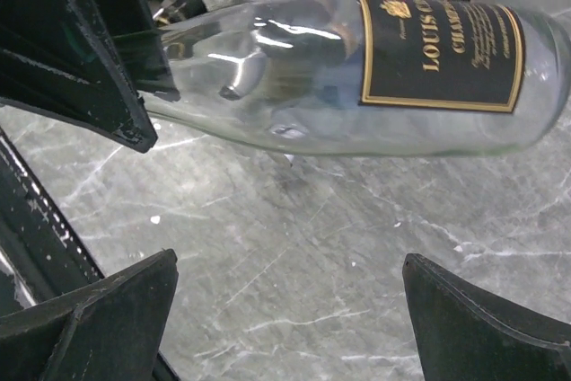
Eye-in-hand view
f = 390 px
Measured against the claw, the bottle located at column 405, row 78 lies right.
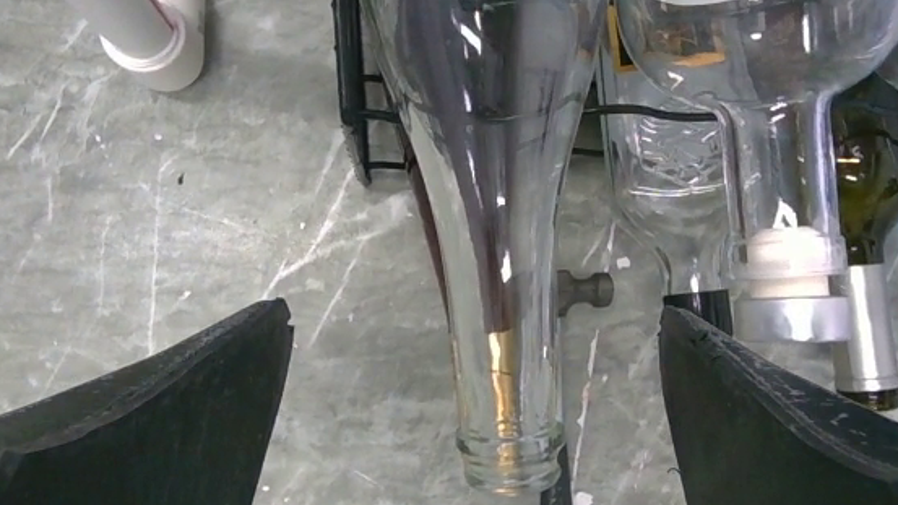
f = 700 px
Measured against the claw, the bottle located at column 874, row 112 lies right.
